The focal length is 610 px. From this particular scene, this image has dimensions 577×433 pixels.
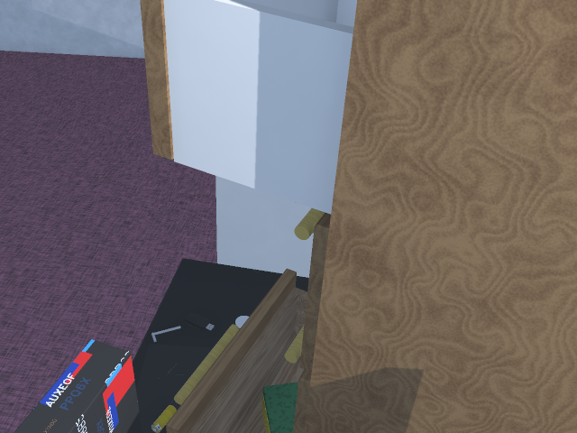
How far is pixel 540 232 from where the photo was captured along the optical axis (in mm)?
249

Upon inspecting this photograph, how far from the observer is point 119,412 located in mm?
500

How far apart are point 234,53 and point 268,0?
0.095 m

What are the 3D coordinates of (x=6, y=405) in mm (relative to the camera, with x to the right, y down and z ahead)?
(-607, 408, 1357)

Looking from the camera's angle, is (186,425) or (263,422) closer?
(186,425)

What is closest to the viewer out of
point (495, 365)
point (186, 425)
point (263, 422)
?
point (495, 365)

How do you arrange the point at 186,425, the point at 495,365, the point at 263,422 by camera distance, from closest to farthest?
the point at 495,365 → the point at 186,425 → the point at 263,422

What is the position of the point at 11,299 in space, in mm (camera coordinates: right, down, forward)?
(-708, 213, 1606)

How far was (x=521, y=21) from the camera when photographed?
21.0 cm

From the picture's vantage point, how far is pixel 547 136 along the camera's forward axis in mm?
227

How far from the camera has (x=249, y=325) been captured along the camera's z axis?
0.590 metres

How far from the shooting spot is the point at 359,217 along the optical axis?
0.289 metres

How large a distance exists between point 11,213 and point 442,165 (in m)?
1.868

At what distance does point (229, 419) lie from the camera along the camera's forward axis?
0.580 meters

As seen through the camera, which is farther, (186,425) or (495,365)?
(186,425)

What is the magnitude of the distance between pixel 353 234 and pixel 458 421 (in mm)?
126

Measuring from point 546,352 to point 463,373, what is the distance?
0.152ft

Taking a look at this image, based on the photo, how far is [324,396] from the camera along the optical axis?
37.3 centimetres

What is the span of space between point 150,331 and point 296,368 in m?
0.183

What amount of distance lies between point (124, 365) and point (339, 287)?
0.243 metres

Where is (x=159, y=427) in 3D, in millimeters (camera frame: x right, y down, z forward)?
(-130, 212, 625)

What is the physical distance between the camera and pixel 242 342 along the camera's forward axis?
0.573m
